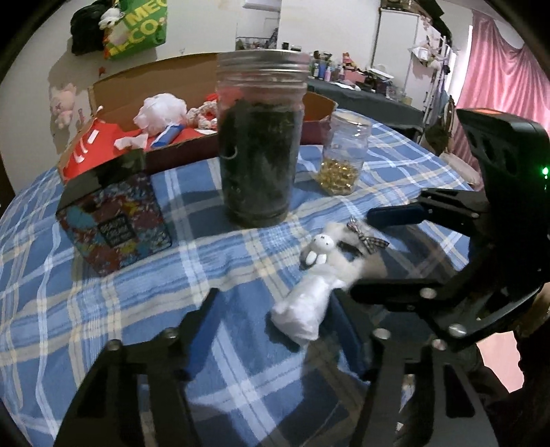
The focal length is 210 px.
From where this photo was taken, how far away is the small white soft roll at (306, 306) in centimetres? Reply in plain English.
Answer:
The estimated depth of the small white soft roll at (306, 306) from the camera is 10.2 centimetres.
I need to know which of the spot at (380, 179) and the black patterned box at (113, 220) is farther from the camera. Reply in plain English.
Answer:
Seen from the camera, of the spot at (380, 179) and the black patterned box at (113, 220) the further one is the spot at (380, 179).
What's the depth to the spot at (306, 88) in centimetres? Reply in plain English.
Answer:
From the lens, the spot at (306, 88) is about 10.2 centimetres away.
What's the camera's distance to the spot at (370, 181) in centimetres? Reply in plain English.
Answer:
The depth at the spot at (370, 181) is 23.1 centimetres.
Compute the depth of the spot at (190, 239) in camera coordinates. (in centimetres) Reply in plain English.
Answer:
The z-distance from the camera to the spot at (190, 239) is 14.9 centimetres.
How much extra distance from the camera does the spot at (412, 184) have compared with the spot at (143, 353) in centimetres? Reply in plain English.
Answer:
The spot at (412, 184) sits deeper in the scene than the spot at (143, 353), by 18.0 centimetres.
Checking: how far is the spot at (226, 377) from my camera right now in centimetres? Reply in plain English.
Answer:
The z-distance from the camera to the spot at (226, 377) is 9.0 centimetres.
